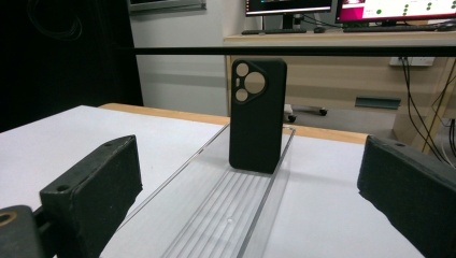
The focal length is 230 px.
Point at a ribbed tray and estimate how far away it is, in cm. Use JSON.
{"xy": [231, 210], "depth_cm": 28.5}
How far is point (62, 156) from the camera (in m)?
0.432
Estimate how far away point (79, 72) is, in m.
1.528
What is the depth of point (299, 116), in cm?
215.7
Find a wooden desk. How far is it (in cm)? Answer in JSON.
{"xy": [344, 81], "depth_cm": 133.8}
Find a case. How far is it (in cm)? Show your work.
Position in the image: (256, 115)
Edges: (256, 171), (259, 58)
Apparent span = √((259 - 256)² + (171 - 58)²) = 113 px
True span ≈ 16.2 cm
Distance from the camera = focal length · true span / apparent span = 230 · 16.2 / 113 = 33.0 cm
